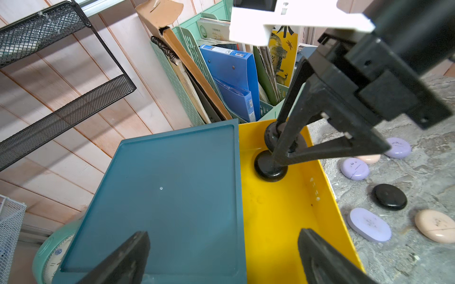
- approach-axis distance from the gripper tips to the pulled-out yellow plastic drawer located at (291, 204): 0.089 meters
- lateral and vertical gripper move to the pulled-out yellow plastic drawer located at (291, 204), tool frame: right 0.088 meters / down 0.070 meters
